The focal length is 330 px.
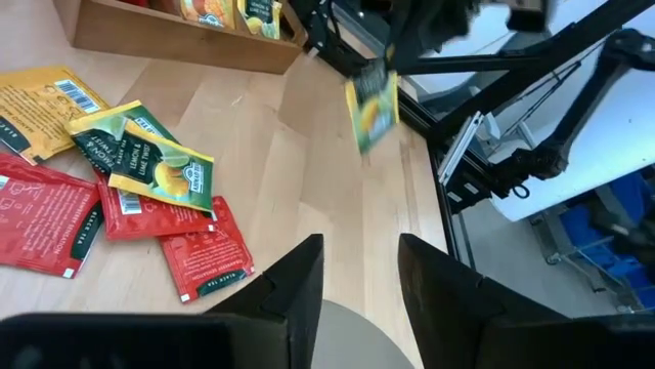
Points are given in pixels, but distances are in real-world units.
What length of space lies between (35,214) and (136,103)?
12.3 centimetres

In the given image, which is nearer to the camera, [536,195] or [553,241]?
[536,195]

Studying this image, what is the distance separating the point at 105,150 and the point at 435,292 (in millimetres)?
256

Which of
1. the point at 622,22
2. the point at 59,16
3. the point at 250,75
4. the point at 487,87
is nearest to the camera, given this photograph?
the point at 59,16

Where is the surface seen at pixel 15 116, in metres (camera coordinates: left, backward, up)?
(0.209, -0.218, 0.048)

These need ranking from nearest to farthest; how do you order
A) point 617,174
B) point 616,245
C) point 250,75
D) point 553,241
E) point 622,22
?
1. point 250,75
2. point 622,22
3. point 617,174
4. point 616,245
5. point 553,241

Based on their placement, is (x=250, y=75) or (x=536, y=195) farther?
(x=536, y=195)

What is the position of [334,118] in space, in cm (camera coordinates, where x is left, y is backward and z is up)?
(-0.5, -48.6, 10.3)

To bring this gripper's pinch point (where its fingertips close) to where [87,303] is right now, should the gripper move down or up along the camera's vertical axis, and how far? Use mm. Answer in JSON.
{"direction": "down", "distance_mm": 51}

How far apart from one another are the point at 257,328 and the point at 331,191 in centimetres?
36.3

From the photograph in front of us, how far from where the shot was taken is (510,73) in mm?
570

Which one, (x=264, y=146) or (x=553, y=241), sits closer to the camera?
(x=264, y=146)

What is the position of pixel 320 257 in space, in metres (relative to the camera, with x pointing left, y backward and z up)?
(0.003, -0.087, -0.018)

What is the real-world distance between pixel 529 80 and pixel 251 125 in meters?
0.487

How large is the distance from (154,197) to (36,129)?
8.6cm

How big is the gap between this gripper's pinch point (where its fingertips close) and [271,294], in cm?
5.1

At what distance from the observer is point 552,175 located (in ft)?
2.316

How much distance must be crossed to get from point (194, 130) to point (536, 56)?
0.546 meters

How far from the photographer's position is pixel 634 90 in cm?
225.6

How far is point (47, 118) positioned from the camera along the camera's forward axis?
0.229 meters

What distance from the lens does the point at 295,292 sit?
0.209ft

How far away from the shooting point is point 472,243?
239.7 centimetres

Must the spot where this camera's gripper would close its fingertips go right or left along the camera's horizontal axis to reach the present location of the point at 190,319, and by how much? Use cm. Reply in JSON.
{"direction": "left", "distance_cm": 2.5}

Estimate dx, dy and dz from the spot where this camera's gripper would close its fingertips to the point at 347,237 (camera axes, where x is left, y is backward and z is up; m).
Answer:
(-0.009, -0.270, -0.037)

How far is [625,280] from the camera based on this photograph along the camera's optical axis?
3.345 metres

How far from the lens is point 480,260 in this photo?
2342 millimetres

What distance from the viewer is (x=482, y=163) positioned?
2.529ft
